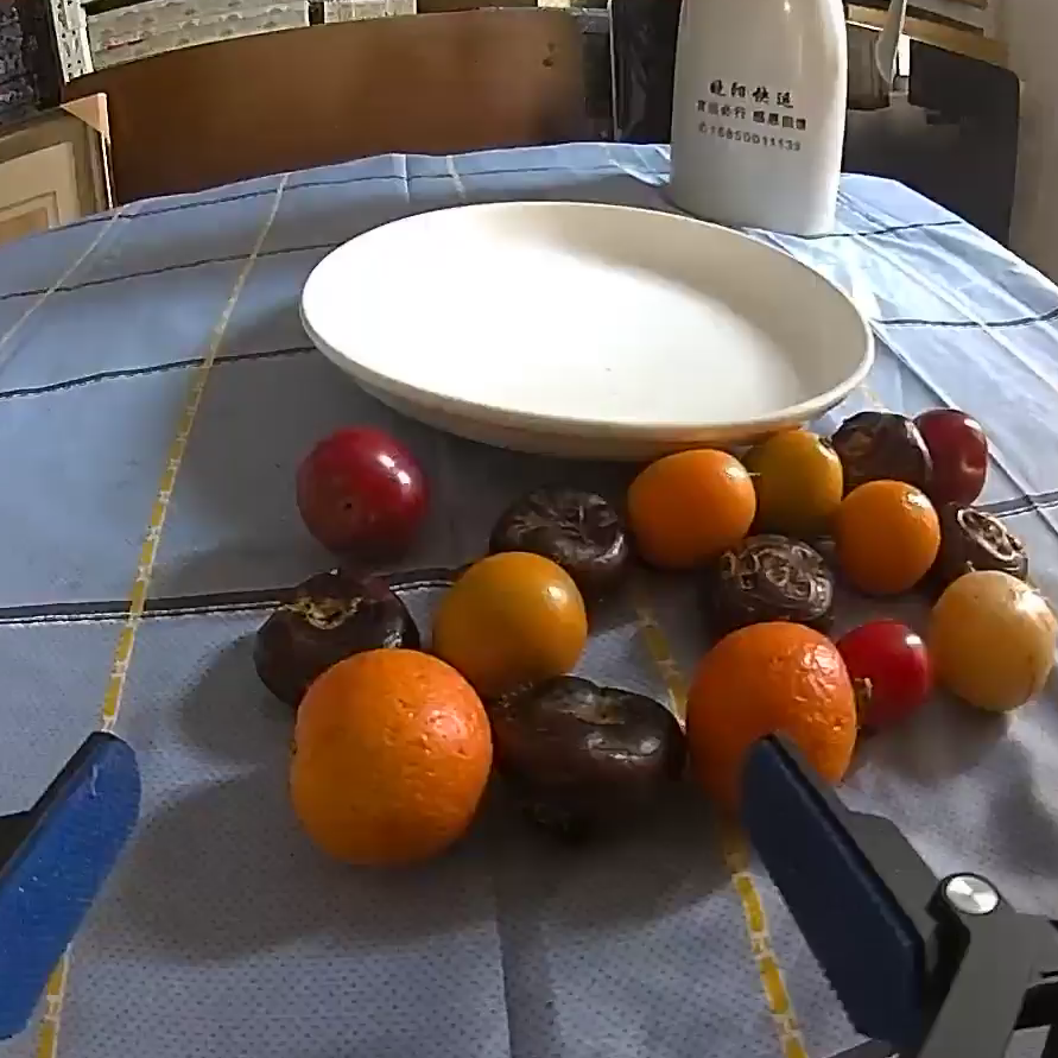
Q1. To narrow the gap between the dark brown fruit seen at [337, 615] and the white thermos jug by nudging only the white thermos jug, which side of the white thermos jug do you touch, right or left, in the camera's view?
A1. right

Q2. Towing the large orange seen at [390, 765] and the white thermos jug away from the lens together, is the large orange seen at [390, 765] the trailing one?
A2. yes

Q3. Sharing only one half of the picture, right or left, which half would mostly show the white thermos jug?
A3. right

Q4. Splitting the image down the middle and listing items per half, on which half's list, left or right, does the dark brown fruit seen at [337, 615] appear?
A4. left

Q5. Consider two claims. First: the white thermos jug is farther from the lens than the dark brown fruit seen at [337, 615]. Second: the dark brown fruit seen at [337, 615] is farther from the lens than the white thermos jug. Which one is wrong, the first claim or the second claim?
A5. the second claim

